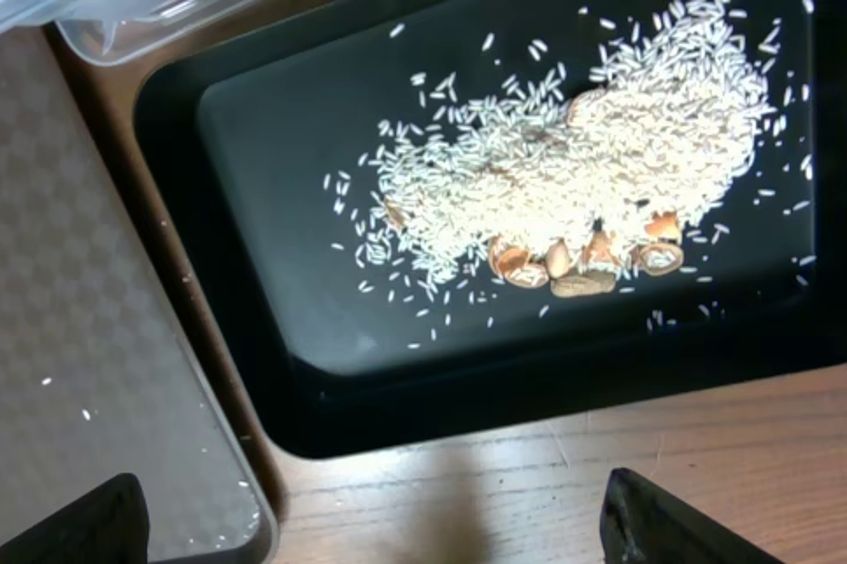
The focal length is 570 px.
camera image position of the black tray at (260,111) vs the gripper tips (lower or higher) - Higher
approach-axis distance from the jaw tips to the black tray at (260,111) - 8 inches
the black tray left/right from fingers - Left 2 inches
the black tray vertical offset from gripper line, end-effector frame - Up 2 inches
